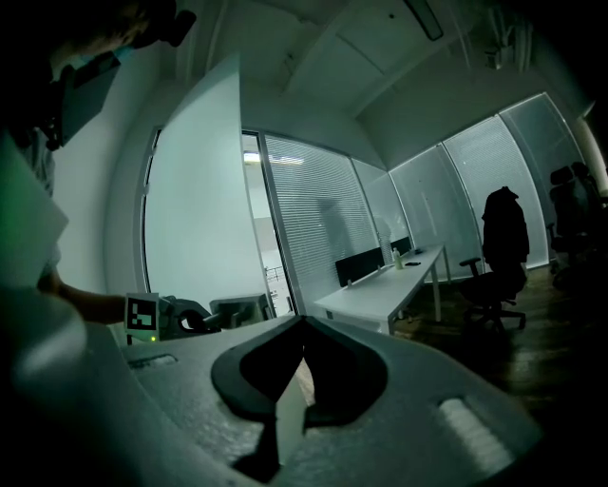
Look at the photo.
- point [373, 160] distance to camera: 2121 millimetres
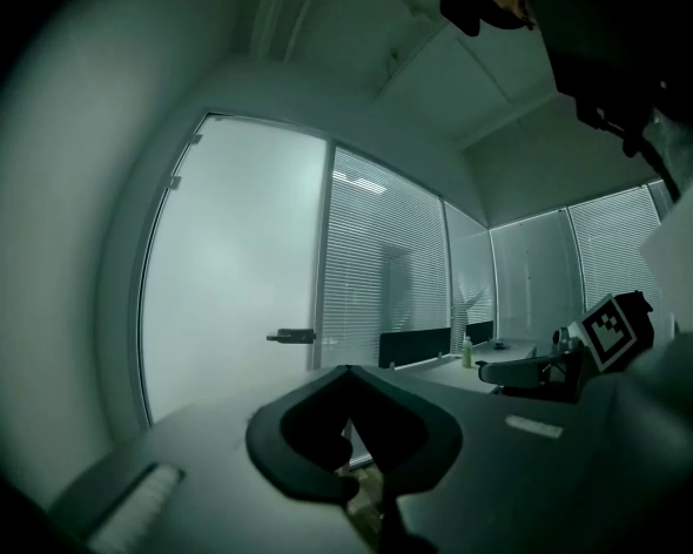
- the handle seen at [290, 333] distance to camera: 781 millimetres
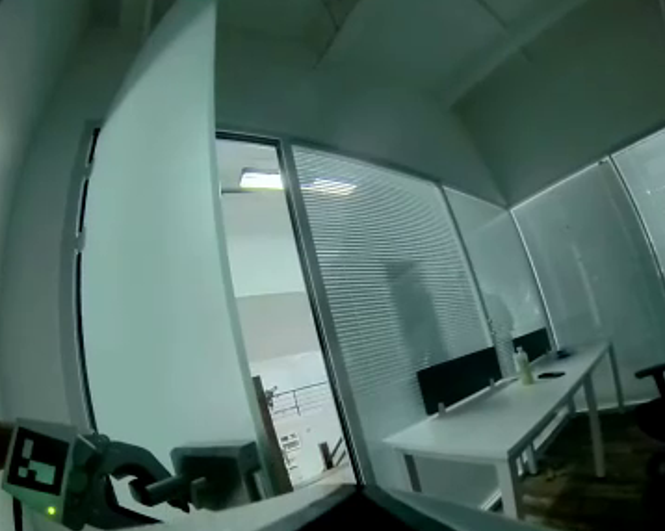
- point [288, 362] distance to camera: 3026 millimetres
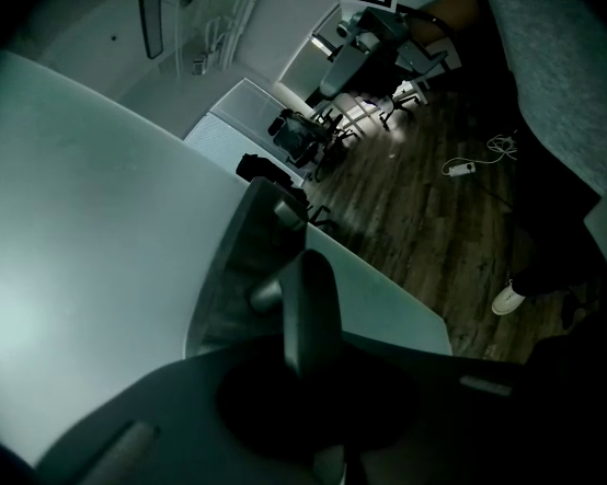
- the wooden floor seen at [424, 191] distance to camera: 1071 millimetres
